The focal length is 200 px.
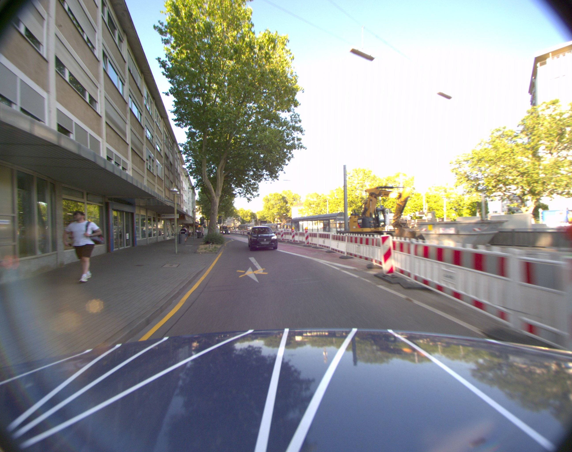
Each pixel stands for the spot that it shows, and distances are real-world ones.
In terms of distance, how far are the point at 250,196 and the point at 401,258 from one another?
3033 centimetres

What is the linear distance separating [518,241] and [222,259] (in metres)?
15.5

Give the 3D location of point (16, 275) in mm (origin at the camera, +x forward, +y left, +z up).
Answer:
(5276, 7119, -1246)

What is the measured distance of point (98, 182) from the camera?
6778mm

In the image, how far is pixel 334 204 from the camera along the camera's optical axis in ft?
248

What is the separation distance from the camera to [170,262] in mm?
9722

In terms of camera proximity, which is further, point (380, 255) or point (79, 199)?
point (79, 199)

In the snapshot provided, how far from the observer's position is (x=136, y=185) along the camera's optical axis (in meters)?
8.35

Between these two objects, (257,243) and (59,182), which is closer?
(59,182)

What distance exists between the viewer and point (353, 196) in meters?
56.2

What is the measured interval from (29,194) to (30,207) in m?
0.35

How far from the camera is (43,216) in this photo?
6.43 meters

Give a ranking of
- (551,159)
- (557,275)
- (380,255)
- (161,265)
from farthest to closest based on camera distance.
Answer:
1. (551,159)
2. (161,265)
3. (557,275)
4. (380,255)

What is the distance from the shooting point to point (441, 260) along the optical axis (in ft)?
11.9

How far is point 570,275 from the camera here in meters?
5.65

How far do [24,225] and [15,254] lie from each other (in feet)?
4.68

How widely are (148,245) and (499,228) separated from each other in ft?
78.9

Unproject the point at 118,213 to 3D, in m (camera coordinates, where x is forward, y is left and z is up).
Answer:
(13.24, 11.09, 0.94)

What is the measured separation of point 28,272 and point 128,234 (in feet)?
29.5

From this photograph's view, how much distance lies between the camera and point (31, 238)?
581 cm

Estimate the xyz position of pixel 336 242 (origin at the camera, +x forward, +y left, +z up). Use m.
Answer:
(10.12, -2.50, -0.70)

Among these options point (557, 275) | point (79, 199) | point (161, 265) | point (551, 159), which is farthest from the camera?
point (551, 159)

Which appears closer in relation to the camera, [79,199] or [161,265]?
[161,265]
